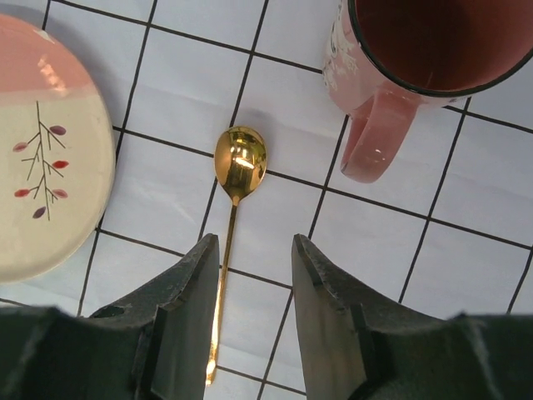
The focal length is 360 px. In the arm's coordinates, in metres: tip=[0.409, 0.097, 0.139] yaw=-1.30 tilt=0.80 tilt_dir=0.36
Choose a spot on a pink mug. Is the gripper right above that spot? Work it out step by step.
Pink mug: at (419, 52)
Going straight down, the gripper lands at: (271, 205)
Error right in the image: about 0.104 m
Error up in the image: about 0.112 m
Image right, in the arm's axes = (cos(yaw), sin(yaw)) = (cos(-1.30), sin(-1.30)) = (0.267, -0.964)
Image up, in the arm's axes = (-sin(yaw), cos(yaw)) = (0.964, 0.267)
Move = error right * image right + error up * image up = 0.104 * (0.267, -0.964) + 0.112 * (0.964, 0.267) = (0.136, -0.070) m
Target = tip + move = (0.409, 0.097) + (0.136, -0.070) = (0.545, 0.027) m
Length of the move = sqrt(0.136^2 + (-0.070)^2) = 0.153 m
Lined up (within 0.02 m)? 0.153 >= 0.02, so no
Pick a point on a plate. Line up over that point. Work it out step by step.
Plate: at (10, 145)
Going straight down, the gripper lands at: (271, 205)
Error right in the image: about -0.206 m
Error up in the image: about 0.046 m
Image right, in the arm's axes = (cos(yaw), sin(yaw)) = (cos(-1.30), sin(-1.30)) = (0.267, -0.964)
Image up, in the arm's axes = (-sin(yaw), cos(yaw)) = (0.964, 0.267)
Move = error right * image right + error up * image up = -0.206 * (0.267, -0.964) + 0.046 * (0.964, 0.267) = (-0.011, 0.211) m
Target = tip + move = (0.409, 0.097) + (-0.011, 0.211) = (0.398, 0.308) m
Length of the move = sqrt((-0.011)^2 + 0.211^2) = 0.211 m
Lined up before moving (within 0.02 m)? 0.211 >= 0.02, so no
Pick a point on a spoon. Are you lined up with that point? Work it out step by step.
Spoon: at (240, 150)
Going straight down, the gripper lands at: (271, 205)
Error right in the image: about -0.021 m
Error up in the image: about 0.041 m
Image right, in the arm's axes = (cos(yaw), sin(yaw)) = (cos(-1.30), sin(-1.30)) = (0.267, -0.964)
Image up, in the arm's axes = (-sin(yaw), cos(yaw)) = (0.964, 0.267)
Move = error right * image right + error up * image up = -0.021 * (0.267, -0.964) + 0.041 * (0.964, 0.267) = (0.034, 0.031) m
Target = tip + move = (0.409, 0.097) + (0.034, 0.031) = (0.443, 0.128) m
Length of the move = sqrt(0.034^2 + 0.031^2) = 0.046 m
Lined up (within 0.02 m)? 0.046 >= 0.02, so no
